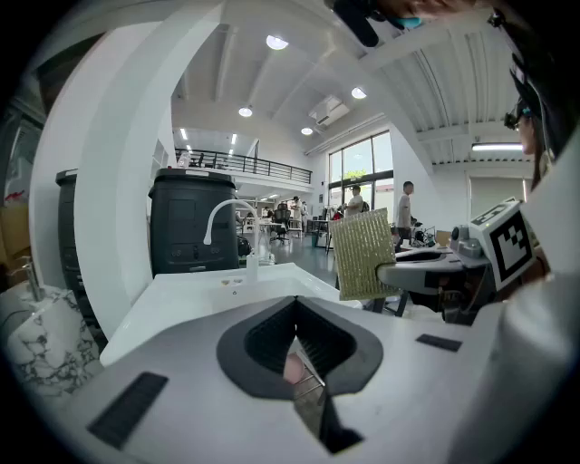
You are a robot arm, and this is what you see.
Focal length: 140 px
| the point at (269, 258) distance to camera | 2.69 m |
| distance from the point at (377, 282) to the point at (269, 258) | 2.65 m |
| distance from camera to the point at (377, 282) | 0.15 m |
| the point at (198, 134) camera depth | 4.27 m |
| the point at (316, 207) camera depth | 7.48 m |
| the point at (316, 207) to the point at (338, 140) dist | 3.66 m |
| the point at (338, 140) range from camera | 5.77 m |
| camera range to the point at (389, 167) | 4.34 m |
